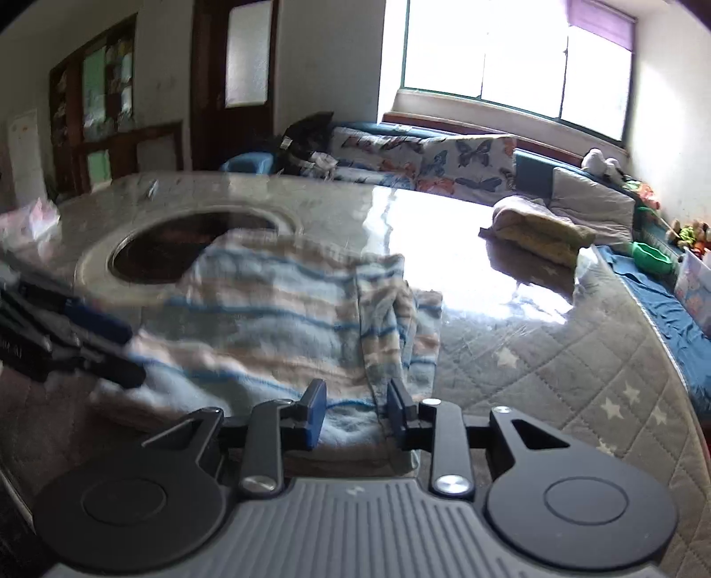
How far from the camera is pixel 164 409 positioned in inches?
5.78

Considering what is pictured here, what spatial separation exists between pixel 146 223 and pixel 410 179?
1.591 metres

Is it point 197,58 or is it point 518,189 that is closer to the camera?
point 518,189

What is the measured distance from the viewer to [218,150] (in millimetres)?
2416

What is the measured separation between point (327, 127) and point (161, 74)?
70.79 inches

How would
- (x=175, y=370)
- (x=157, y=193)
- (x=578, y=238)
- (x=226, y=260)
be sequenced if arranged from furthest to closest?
(x=157, y=193), (x=578, y=238), (x=226, y=260), (x=175, y=370)

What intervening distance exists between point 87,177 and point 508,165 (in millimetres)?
4593

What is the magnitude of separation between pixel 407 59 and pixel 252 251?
2.774 meters

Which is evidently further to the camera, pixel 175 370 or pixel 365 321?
pixel 365 321

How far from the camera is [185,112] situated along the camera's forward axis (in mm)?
2137

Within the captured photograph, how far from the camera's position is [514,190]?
1.633 m

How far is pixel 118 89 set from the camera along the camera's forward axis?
7.255ft

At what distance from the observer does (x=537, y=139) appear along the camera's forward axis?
6.640 ft

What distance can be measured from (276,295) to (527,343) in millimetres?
206

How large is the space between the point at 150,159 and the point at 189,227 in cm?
290.3

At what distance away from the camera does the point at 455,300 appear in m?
0.299

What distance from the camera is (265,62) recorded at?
2.065m

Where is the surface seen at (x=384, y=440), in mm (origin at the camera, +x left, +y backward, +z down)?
(-13, -139, 59)

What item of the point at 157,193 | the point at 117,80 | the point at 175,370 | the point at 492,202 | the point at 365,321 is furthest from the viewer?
the point at 117,80

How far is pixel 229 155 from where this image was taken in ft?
7.893

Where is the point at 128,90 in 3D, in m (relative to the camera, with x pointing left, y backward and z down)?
(2.342, -2.262, -2.249)

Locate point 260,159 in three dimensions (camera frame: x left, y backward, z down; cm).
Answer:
(46.8, -149.4, -74.0)

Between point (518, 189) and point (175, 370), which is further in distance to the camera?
point (518, 189)
